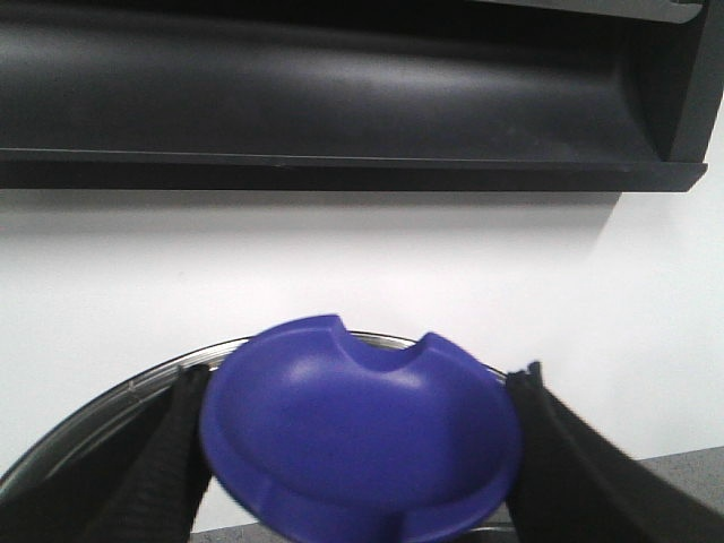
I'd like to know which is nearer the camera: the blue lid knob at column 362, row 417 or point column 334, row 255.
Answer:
blue lid knob at column 362, row 417
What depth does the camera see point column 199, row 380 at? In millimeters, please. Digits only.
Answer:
102
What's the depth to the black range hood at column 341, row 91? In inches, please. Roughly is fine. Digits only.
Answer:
14
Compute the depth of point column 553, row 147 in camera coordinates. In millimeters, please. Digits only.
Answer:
396
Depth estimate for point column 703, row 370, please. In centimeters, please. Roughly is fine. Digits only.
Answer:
58
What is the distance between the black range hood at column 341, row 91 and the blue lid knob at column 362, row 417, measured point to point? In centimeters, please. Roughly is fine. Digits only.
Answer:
29
